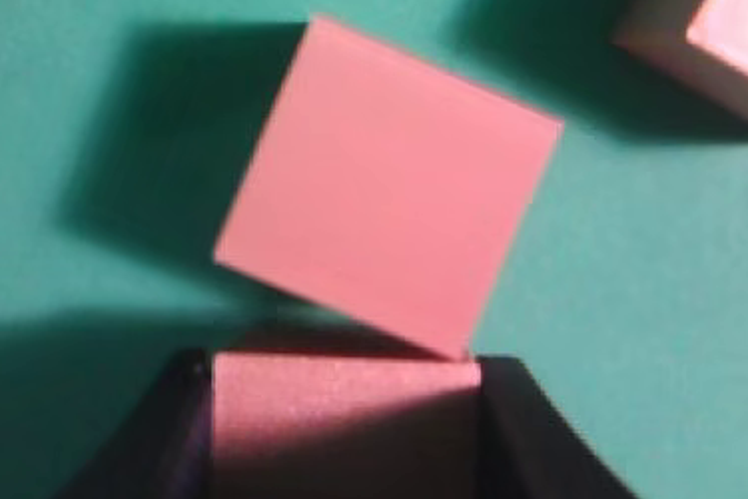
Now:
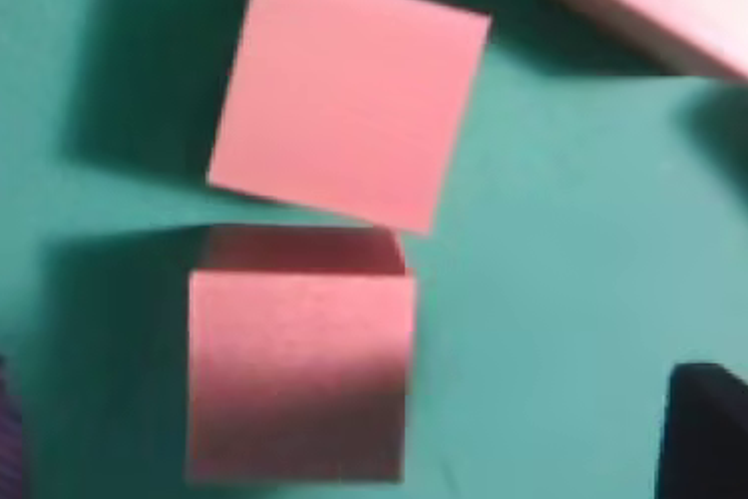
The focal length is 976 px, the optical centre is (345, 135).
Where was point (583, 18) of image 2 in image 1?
[664, 80]
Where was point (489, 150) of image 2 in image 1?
[557, 227]
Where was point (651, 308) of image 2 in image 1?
[744, 408]
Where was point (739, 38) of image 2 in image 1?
out of view
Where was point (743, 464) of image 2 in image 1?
on the gripper
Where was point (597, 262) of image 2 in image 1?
[681, 355]
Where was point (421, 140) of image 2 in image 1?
[485, 225]
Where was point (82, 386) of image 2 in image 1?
hidden
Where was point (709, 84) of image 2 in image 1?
out of view
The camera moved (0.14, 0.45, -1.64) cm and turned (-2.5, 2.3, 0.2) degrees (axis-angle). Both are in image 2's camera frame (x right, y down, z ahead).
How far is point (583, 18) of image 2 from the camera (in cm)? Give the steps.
Same point in image 1: (664, 80)
Lens distortion: small
With the camera's turn undone = (664, 80) rotated by (2.5, -2.3, -0.2) degrees = (622, 37)
Parallax in x = 622 − 583 = 39 px
Pixels from centre = 622 − 345 = 277 px
Depth = (focal length × move right − pixels from centre × move ahead) ÷ parallax = (976 × 0.14 − 277 × (-1.64)) ÷ 39 = (136.64 − (-454.28)) ÷ 39 = 590.92 ÷ 39 = 15.2 cm
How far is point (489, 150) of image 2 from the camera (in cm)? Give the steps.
Same point in image 1: (557, 227)
Lens distortion: small
With the camera's turn undone = (557, 227) rotated by (2.5, -2.3, -0.2) degrees = (516, 183)
Parallax in y = 183 − 150 = 33 px
Pixels from centre = 183 − 135 = 48 px
Depth = (focal length × move down − pixels from centre × move ahead) ÷ parallax = (976 × 0.45 − 48 × (-1.64)) ÷ 33 = (439.2 − (-78.72)) ÷ 33 = 517.92 ÷ 33 = 15.7 cm
